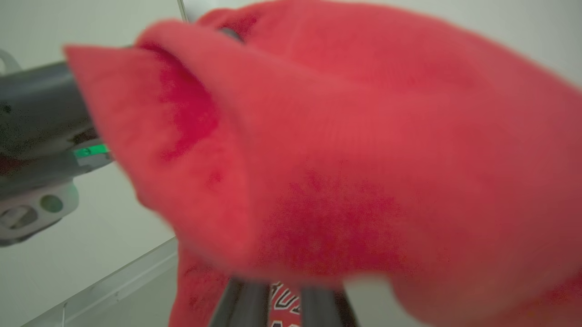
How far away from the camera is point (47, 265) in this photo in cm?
51.9

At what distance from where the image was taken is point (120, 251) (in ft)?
1.994

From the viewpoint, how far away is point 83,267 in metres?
0.566

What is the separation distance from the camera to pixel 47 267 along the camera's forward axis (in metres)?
0.519
